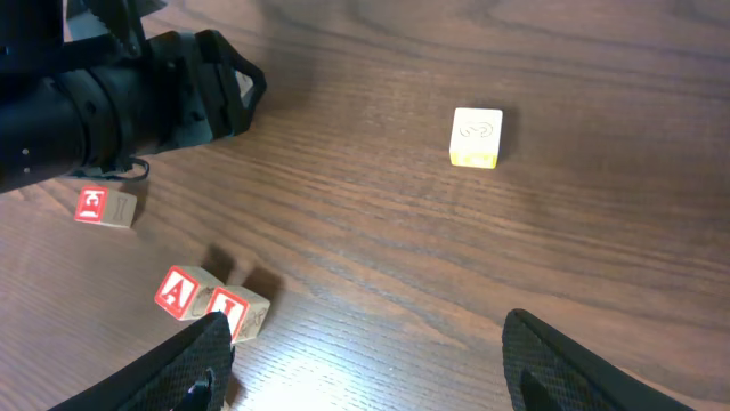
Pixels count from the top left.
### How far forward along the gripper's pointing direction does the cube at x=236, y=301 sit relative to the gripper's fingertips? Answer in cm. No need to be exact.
13 centimetres.

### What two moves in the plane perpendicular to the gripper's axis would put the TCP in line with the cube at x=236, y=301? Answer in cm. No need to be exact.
You'd move 9 centimetres left and 10 centimetres down.

